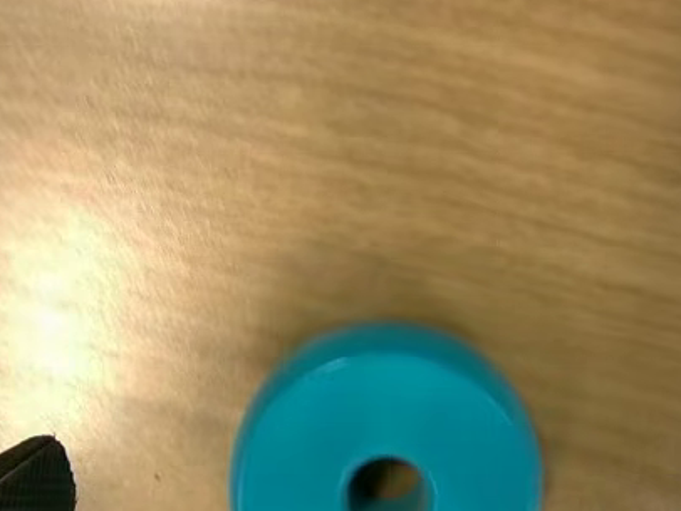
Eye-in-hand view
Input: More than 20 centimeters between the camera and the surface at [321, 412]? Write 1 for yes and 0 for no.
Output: 0
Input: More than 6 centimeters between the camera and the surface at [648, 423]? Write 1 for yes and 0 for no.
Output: 1
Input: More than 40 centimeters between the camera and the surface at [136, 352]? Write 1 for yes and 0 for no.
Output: 0
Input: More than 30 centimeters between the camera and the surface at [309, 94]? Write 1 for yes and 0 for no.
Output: 0
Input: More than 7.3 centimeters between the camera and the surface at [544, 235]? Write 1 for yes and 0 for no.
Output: 1
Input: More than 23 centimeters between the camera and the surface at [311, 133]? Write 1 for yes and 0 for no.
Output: 0
